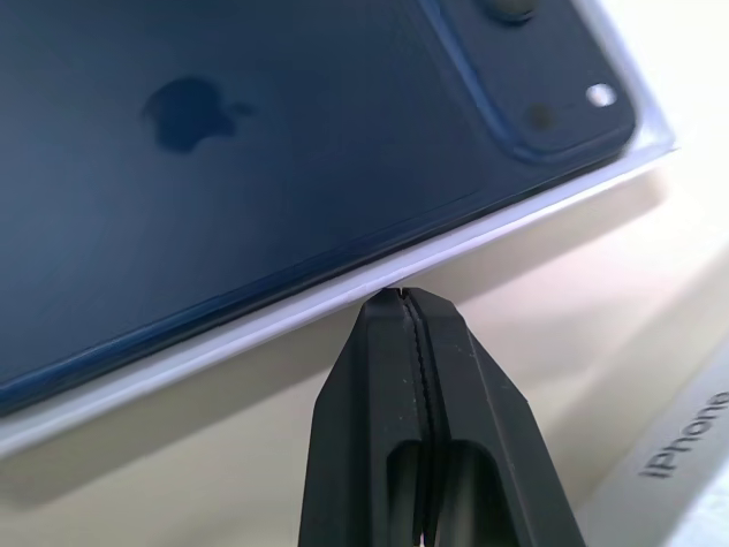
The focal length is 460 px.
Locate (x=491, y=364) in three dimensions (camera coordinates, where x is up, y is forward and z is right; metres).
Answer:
(-0.015, 0.073, 0.020)

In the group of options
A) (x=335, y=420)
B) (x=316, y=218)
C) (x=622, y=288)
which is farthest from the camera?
(x=622, y=288)

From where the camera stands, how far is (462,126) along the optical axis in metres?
0.104

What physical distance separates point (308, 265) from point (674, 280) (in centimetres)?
10.6

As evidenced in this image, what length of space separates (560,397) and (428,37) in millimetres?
95

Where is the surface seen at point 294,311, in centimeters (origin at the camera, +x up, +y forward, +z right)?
(-0.7, 8.9, -1.4)

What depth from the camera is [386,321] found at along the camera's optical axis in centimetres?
7.7

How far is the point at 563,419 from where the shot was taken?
0.116 meters

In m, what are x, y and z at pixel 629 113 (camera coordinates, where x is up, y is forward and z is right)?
(0.041, 0.116, 0.068)

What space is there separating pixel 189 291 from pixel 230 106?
3.8 centimetres

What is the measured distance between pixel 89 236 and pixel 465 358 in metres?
0.069

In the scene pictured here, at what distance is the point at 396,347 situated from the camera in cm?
7.2

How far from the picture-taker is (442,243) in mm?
100

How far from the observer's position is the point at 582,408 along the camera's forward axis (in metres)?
0.117

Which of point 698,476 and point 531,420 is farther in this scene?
point 698,476

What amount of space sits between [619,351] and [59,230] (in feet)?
0.438

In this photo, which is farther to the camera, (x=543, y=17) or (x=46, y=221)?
(x=543, y=17)

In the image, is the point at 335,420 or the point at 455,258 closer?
the point at 335,420

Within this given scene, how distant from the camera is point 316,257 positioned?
0.294ft

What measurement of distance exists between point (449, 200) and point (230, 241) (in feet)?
0.154

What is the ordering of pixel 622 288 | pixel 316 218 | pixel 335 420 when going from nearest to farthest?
pixel 335 420 → pixel 316 218 → pixel 622 288

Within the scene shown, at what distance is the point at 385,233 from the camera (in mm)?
94

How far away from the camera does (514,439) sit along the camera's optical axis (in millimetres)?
61
